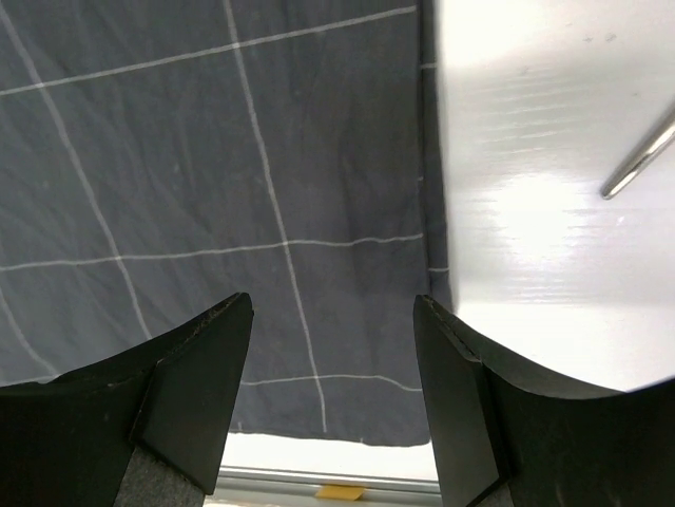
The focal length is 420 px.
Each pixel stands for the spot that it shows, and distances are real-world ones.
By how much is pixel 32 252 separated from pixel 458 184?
238 millimetres

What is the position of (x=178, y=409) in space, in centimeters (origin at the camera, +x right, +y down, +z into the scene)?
(-3.5, 3.3, 8.7)

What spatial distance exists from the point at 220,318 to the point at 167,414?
3.7 centimetres

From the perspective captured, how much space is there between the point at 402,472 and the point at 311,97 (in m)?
0.26

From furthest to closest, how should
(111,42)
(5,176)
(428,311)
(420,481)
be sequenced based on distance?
(420,481), (5,176), (111,42), (428,311)

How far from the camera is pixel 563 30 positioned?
146 mm

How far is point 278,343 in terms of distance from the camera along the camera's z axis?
23.8 centimetres

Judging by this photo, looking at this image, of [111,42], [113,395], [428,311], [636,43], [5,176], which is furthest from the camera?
[5,176]

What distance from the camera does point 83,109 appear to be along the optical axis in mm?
187

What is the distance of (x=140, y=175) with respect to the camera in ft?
0.65

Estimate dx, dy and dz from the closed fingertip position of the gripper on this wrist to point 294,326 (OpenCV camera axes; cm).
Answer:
(-2.3, 2.3, 8.1)

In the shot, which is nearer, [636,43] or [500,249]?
[636,43]

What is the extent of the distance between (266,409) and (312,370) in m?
0.05

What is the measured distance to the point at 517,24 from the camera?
5.79 inches

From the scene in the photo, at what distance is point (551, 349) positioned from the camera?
0.708ft

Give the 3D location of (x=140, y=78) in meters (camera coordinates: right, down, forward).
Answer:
(-0.088, -0.073, 0.175)

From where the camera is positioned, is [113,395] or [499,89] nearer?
[113,395]

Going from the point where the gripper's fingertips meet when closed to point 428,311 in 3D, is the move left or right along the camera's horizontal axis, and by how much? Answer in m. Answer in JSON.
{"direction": "right", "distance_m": 0.030}

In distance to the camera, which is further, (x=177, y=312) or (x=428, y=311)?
(x=177, y=312)

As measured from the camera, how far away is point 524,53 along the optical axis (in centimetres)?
15.1

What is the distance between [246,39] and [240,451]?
0.28 metres

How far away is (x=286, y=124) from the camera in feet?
0.57

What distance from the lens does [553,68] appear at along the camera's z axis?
152 mm

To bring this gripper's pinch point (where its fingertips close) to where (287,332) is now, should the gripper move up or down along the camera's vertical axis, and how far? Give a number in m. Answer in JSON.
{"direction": "down", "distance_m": 0.027}

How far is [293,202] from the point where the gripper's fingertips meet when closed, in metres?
0.06

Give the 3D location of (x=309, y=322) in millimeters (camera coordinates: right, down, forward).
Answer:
(-20, 39, 227)

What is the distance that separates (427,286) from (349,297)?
4.0cm
